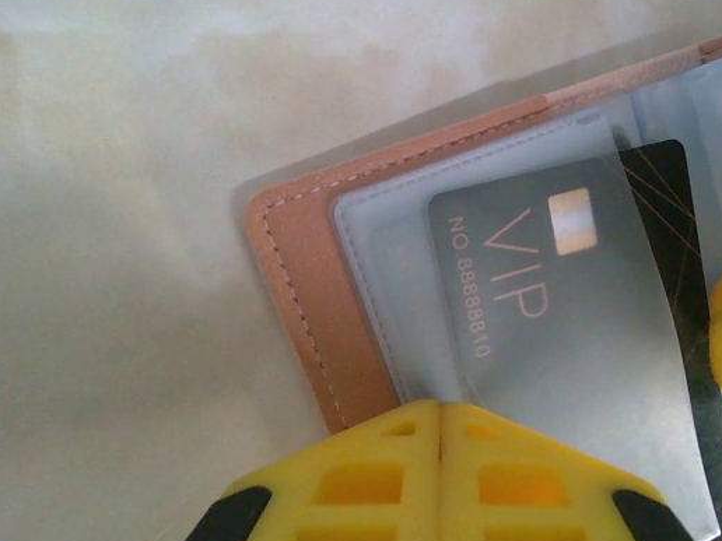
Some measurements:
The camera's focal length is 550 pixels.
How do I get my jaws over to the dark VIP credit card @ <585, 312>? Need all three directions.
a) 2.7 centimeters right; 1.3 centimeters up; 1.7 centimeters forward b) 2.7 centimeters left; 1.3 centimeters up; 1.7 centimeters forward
a
